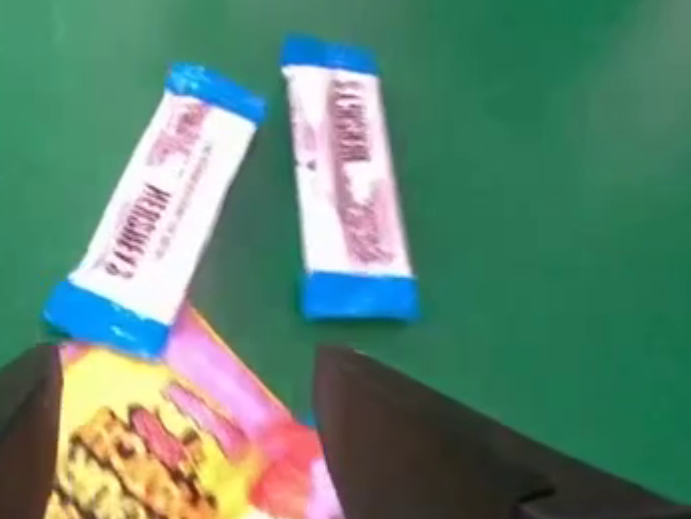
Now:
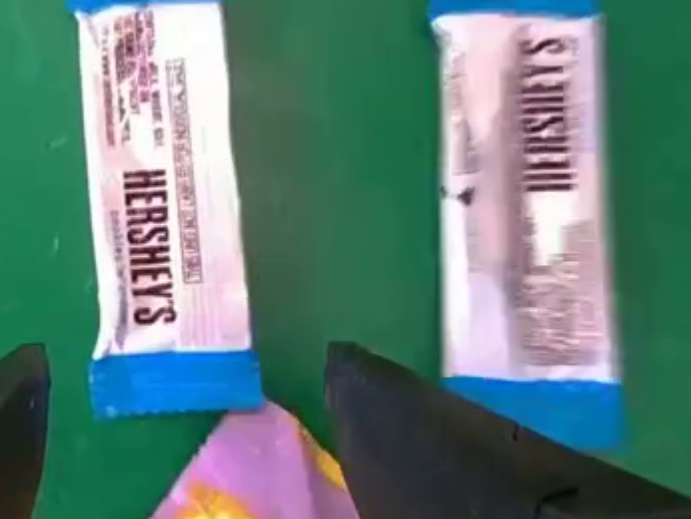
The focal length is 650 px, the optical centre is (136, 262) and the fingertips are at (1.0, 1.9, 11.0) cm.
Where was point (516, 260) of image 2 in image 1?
[342, 199]
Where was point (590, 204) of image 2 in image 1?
[381, 172]
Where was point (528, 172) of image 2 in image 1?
[343, 150]
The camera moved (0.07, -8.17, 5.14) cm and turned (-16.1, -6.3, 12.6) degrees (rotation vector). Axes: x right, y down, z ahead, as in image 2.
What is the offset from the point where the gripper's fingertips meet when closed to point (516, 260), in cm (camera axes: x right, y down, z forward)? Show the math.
In image 1: (342, 199)
Lens distortion: small
Corrected for the turn = (342, 199) rotated by (16.1, 6.3, -12.6) degrees = (402, -61)
Parallax in y = -61 − 260 = -321 px
Pixels from centre = -61 − 262 = -323 px
Depth = (focal length × move down − pixels from centre × move ahead) / parallax = (650 × (-8.17) − (-323) × 5.14) / (-321) = (-5310.5 − (-1660.22)) / (-321) = -3650.28 / (-321) = 11.4 cm
Right of the camera = (x − centre x) × depth / focal length = (516 − 136) × 11.4 / 650 = 6.7 cm
Down from the camera = (y − centre y) × depth / focal length = (260 − 262) × 11.4 / 650 = 0.0 cm
From the fingertips = (right, down, depth) − fingertips = (6.7, 0.0, 11.4) − (1.0, 1.9, 11.0) = (5.7, -1.9, 0.4) cm
Between the fingers? no
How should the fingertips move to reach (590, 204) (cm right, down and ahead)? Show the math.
In image 1: (381, 172)
Lens distortion: small
Corrected for the turn = (381, 172) rotated by (16.1, 6.3, -12.6) degrees = (444, -107)
Parallax in y = -107 − 204 = -311 px
Pixels from centre = -107 − 262 = -369 px
Depth = (focal length × move down − pixels from centre × move ahead) / parallax = (650 × (-8.17) − (-369) × 5.14) / (-311) = (-5310.5 − (-1896.66)) / (-311) = -3413.84 / (-311) = 11.0 cm
Right of the camera = (x − centre x) × depth / focal length = (590 − 136) × 11.0 / 650 = 7.7 cm
Down from the camera = (y − centre y) × depth / focal length = (204 − 262) × 11.0 / 650 = -1.0 cm
From the fingertips = (right, down, depth) − fingertips = (7.7, -1.0, 11.0) − (1.0, 1.9, 11.0) = (6.7, -2.9, 0.0) cm
Between the fingers? no
